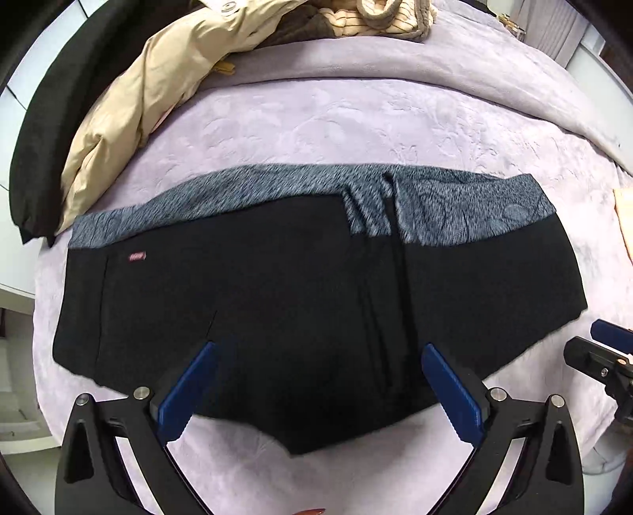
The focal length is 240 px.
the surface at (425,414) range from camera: 15 cm
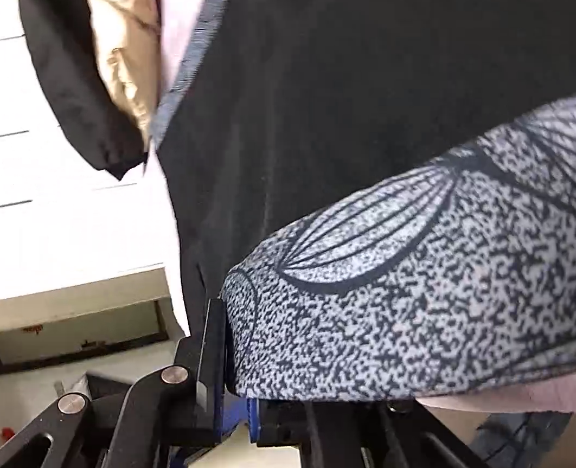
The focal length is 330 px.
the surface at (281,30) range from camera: 17 cm
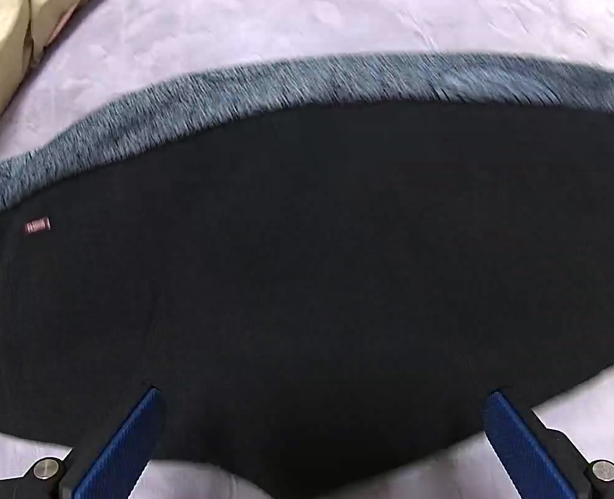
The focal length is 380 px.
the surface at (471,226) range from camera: 16 cm
